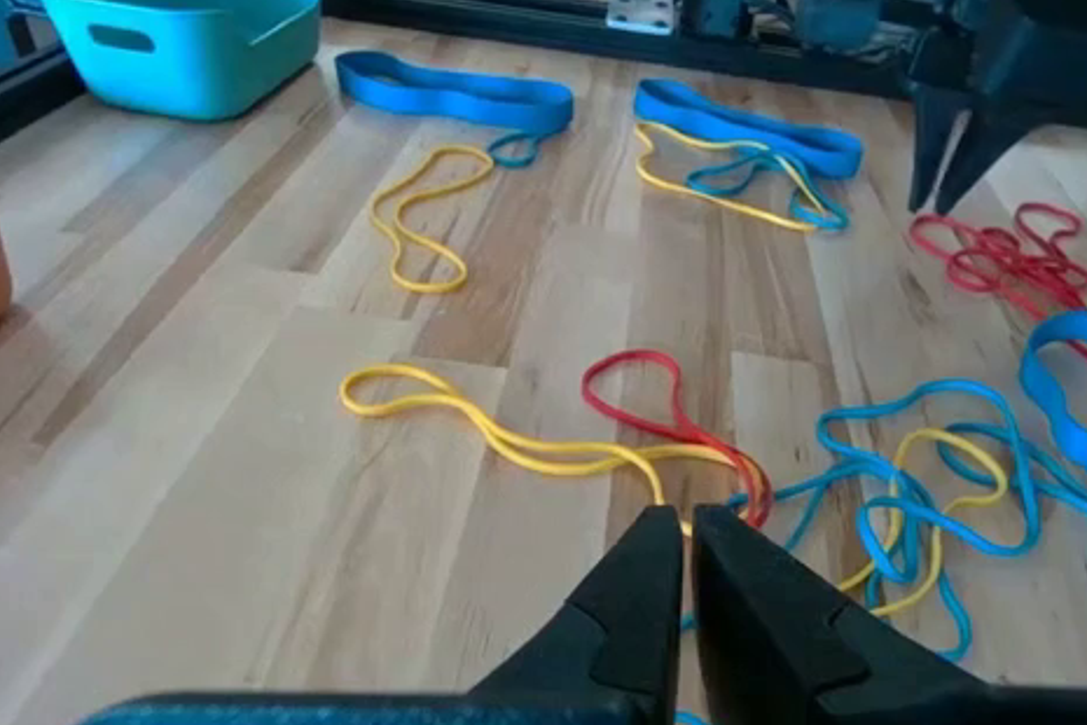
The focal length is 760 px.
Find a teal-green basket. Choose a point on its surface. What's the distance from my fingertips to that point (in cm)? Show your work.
Where the fingertips would meet: pixel (692, 543), depth ~ 11.0 cm
Teal-green basket: pixel (183, 50), depth ~ 37.8 cm
Ahead = object depth - fingertip depth = 37.8 - 11.0 = 26.8 cm
Right of the fingertips ~ -23.1 cm
Down from the fingertips ~ -20.1 cm
Distance = sqrt(ahead**2 + right**2 + down**2) = sqrt(26.8**2 + (-23.1)**2 + (-20.1)**2) = 40.7 cm
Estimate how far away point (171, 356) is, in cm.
27.5
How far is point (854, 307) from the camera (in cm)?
35.3
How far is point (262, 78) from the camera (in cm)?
42.7
